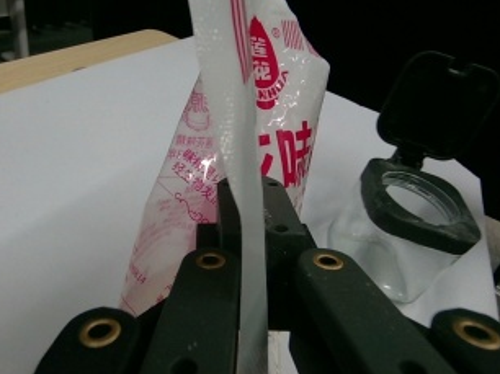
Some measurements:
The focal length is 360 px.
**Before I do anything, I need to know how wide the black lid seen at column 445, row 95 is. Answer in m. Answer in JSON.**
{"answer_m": 0.071}

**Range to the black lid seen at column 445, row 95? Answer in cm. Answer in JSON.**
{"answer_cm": 26.4}

